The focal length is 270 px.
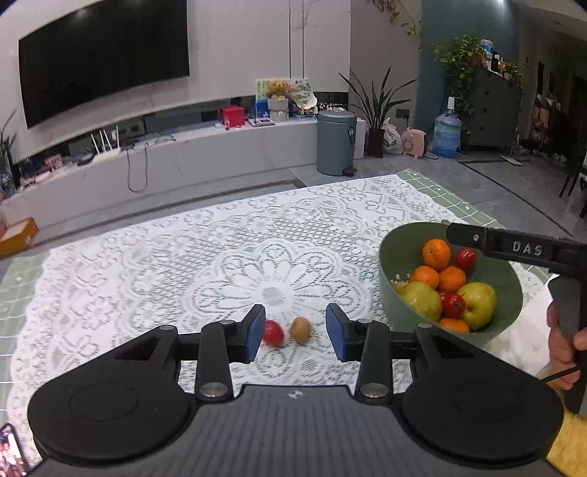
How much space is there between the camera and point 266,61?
156.5 cm

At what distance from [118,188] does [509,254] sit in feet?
5.977

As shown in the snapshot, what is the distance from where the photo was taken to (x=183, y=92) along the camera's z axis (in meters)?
1.488

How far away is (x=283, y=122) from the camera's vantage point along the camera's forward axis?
1.710m

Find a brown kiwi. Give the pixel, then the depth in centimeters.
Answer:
[301, 330], 29.4 centimeters

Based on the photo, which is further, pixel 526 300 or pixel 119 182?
pixel 119 182

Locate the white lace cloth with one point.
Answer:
(220,257)

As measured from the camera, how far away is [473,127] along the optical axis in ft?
7.063

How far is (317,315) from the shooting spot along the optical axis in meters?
0.335

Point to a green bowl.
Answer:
(389,264)

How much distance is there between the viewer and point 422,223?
14.03 inches

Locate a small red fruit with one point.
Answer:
(274,333)

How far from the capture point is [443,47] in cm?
177.8

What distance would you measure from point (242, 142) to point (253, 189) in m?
0.327

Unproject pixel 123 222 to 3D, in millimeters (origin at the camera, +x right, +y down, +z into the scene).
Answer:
(-966, -125, 1335)

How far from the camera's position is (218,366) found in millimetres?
72

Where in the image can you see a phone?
(10, 451)

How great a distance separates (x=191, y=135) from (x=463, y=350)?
5.790ft

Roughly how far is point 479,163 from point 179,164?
2624 millimetres

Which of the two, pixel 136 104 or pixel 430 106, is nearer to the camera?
pixel 136 104

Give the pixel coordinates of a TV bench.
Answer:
(182, 153)

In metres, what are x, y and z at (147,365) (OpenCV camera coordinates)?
(-0.042, 0.035, 0.065)

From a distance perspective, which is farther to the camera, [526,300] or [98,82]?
[98,82]
